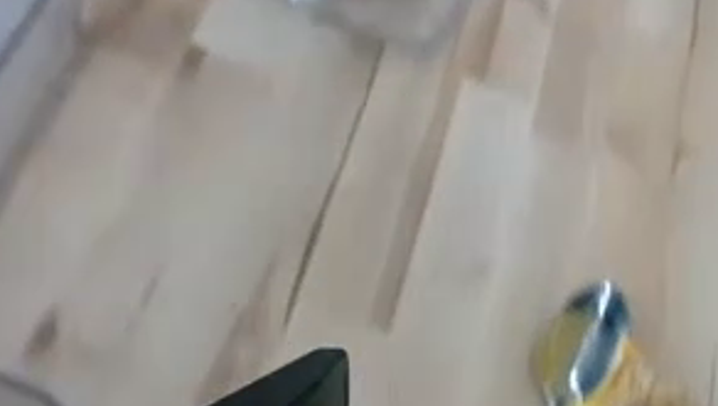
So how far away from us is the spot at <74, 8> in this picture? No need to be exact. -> Somewhere near 41 centimeters.
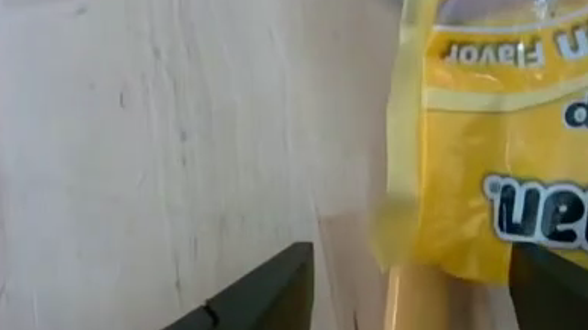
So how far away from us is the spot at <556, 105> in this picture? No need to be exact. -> Somewhere near 10 centimeters.
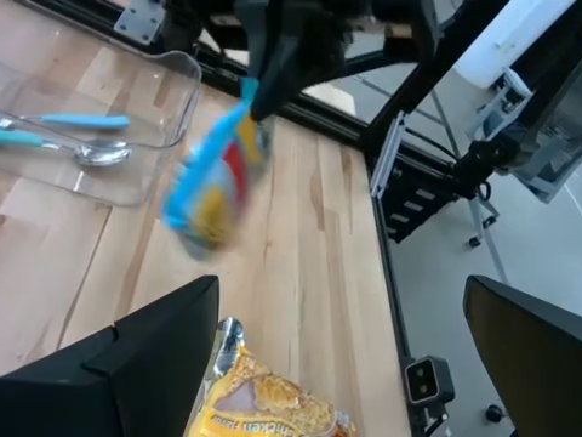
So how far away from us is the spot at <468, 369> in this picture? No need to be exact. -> Somewhere near 177 centimeters.
